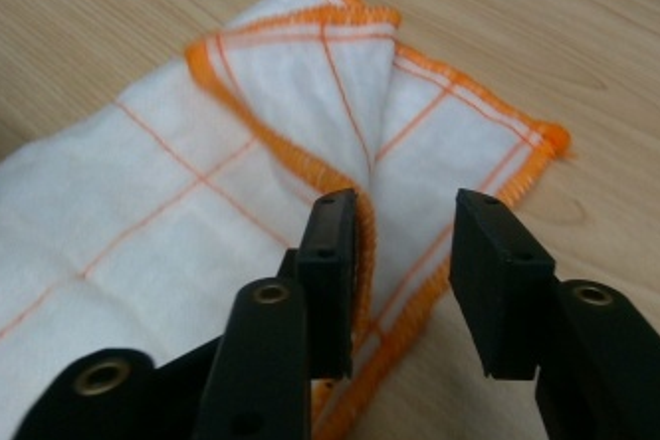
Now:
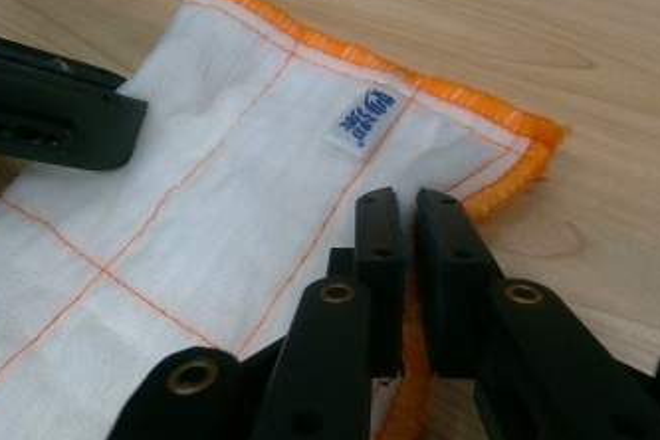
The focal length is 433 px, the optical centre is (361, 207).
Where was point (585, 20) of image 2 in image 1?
[602, 51]
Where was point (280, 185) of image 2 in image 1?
[354, 134]
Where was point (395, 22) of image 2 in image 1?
[449, 24]
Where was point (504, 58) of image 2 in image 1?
[536, 69]
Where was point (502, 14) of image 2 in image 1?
[537, 34]
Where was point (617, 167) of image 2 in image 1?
[615, 165]
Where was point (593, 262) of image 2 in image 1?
[590, 230]
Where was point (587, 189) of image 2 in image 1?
[591, 178]
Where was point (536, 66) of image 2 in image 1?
[560, 79]
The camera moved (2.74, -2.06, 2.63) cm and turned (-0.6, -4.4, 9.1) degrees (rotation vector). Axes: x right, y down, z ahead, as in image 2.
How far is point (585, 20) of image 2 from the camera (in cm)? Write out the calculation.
In image 1: (602, 51)
Lens distortion: small
Without the rotation = (602, 51) rotated by (0.6, 4.4, -9.1) degrees = (619, -2)
Parallax in x = 619 - 585 = 34 px
Pixels from centre = 619 - 361 = 258 px
Depth = (focal length * move right - pixels from centre * move ahead) / parallax = (433 * 2.74 - 258 * 2.63) / 34 = (1186.42 - 678.54) / 34 = 507.88 / 34 = 14.9 cm
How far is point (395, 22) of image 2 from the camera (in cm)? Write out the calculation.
In image 1: (449, 24)
Lens distortion: small
Without the rotation = (449, 24) rotated by (0.6, 4.4, -9.1) degrees = (453, 1)
Parallax in x = 453 - 395 = 58 px
Pixels from centre = 453 - 361 = 92 px
Depth = (focal length * move right - pixels from centre * move ahead) / parallax = (433 * 2.74 - 92 * 2.63) / 58 = (1186.42 - 241.96) / 58 = 944.46 / 58 = 16.3 cm
